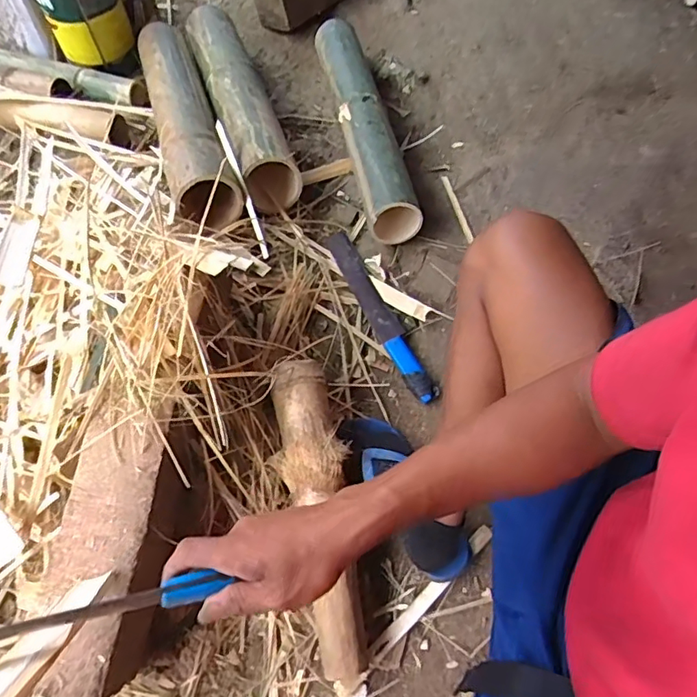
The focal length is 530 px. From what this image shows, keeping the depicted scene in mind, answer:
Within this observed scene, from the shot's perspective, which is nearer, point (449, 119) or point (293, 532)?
point (293, 532)

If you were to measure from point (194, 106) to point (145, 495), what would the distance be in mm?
768

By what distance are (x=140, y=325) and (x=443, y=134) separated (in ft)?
2.82

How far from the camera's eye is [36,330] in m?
0.73

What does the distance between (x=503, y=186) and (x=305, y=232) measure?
428 millimetres

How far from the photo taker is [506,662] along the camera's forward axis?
48.9 centimetres

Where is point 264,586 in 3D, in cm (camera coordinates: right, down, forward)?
(-6.1, 17.2, 37.4)

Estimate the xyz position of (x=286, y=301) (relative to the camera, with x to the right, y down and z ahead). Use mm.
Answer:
(-109, -82, 924)

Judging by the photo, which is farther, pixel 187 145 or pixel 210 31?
pixel 210 31

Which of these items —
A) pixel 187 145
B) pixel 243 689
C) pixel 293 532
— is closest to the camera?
pixel 293 532

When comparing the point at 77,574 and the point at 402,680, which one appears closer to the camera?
the point at 77,574

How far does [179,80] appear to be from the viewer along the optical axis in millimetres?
1106

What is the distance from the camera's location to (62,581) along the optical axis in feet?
1.98

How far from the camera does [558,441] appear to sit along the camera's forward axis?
411 millimetres

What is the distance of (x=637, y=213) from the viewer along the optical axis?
110.0 centimetres

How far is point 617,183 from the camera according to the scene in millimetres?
1144

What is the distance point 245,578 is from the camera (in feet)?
1.25

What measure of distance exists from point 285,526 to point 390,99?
1169 millimetres

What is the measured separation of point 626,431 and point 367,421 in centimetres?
49.8

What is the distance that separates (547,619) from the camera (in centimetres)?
46.1

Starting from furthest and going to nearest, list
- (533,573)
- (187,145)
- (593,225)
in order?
1. (593,225)
2. (187,145)
3. (533,573)

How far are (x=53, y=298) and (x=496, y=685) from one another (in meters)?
0.72

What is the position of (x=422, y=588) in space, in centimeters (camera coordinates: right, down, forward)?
(10.6, 34.2, 74.2)
